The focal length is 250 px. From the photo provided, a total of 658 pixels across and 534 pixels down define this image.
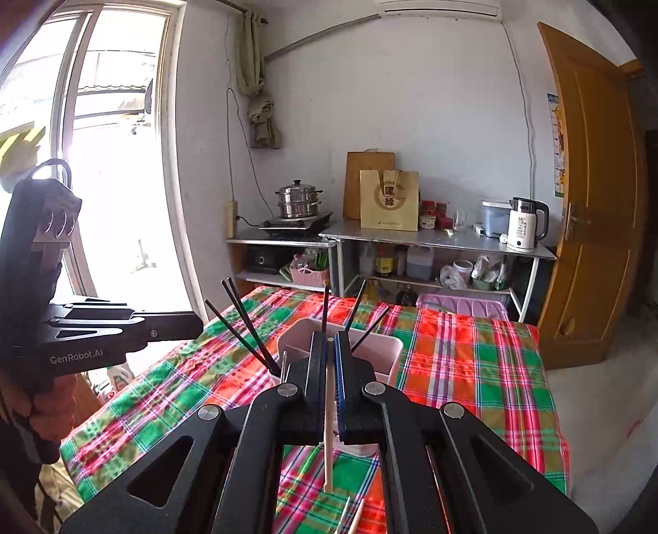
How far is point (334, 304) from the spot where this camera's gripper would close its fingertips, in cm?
51.9

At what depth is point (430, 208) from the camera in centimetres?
138.0

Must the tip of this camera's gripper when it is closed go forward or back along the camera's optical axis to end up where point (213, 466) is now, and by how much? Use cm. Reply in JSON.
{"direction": "back", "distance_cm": 7.9}

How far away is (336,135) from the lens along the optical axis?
1493 millimetres

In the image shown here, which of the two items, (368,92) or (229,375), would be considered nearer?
(229,375)

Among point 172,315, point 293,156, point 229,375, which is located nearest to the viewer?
point 172,315

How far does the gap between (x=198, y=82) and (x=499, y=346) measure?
1806mm

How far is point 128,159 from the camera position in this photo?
7.029 ft

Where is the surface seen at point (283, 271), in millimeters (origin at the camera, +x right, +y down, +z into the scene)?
(-258, -27, 1509)

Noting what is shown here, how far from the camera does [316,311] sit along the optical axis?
2.063 ft

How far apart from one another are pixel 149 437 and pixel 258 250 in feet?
4.782

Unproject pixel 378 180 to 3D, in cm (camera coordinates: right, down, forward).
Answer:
(26.9, -49.9, 123.7)

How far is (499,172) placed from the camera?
116.6 centimetres

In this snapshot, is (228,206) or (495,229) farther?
(228,206)

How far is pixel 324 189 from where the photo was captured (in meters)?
1.667

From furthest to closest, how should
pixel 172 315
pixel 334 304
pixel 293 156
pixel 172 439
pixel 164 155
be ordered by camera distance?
1. pixel 293 156
2. pixel 164 155
3. pixel 334 304
4. pixel 172 315
5. pixel 172 439

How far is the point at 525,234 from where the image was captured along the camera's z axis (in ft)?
2.838

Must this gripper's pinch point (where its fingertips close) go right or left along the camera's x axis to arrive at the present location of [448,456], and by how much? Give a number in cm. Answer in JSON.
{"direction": "right", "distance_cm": 3.3}

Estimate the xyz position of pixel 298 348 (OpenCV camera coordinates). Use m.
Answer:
(-0.037, 0.095, 0.319)

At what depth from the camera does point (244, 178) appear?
1555 millimetres

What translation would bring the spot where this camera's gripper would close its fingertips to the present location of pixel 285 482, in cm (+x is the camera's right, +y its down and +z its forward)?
(-5.4, 22.6, 11.0)

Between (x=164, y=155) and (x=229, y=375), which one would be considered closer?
(x=229, y=375)

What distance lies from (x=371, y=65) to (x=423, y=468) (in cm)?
183.3

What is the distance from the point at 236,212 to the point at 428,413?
64.80 inches

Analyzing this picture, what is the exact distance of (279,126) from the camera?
5.232ft

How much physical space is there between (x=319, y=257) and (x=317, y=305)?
2.528 feet

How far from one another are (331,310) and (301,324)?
27.8 centimetres
